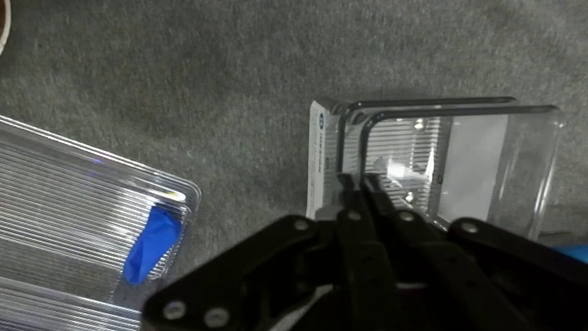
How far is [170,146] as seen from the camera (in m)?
0.26

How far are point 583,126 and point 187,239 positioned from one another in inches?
12.46

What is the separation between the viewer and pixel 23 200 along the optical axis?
25.4 cm

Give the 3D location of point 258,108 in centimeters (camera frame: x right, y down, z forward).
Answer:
(-2.4, -3.9, 25.7)

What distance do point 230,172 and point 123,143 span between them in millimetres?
73

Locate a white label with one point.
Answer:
[316, 163]

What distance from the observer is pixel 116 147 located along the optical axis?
252 mm

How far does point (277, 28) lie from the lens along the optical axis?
24.1 centimetres

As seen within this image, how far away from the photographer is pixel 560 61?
276 millimetres

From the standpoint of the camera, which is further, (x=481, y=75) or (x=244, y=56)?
(x=481, y=75)

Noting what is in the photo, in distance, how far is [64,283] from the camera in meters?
0.28

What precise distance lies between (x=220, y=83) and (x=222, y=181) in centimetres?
6.9

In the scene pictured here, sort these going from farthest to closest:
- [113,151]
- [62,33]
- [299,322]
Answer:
[113,151]
[62,33]
[299,322]

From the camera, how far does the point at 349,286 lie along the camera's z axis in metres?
0.09

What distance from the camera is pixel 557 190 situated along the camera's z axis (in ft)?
1.04

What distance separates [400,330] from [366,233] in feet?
0.14

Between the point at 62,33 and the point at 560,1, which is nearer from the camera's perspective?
the point at 62,33

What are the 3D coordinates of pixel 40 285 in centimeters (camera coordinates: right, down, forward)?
(-18.4, 8.7, 27.6)
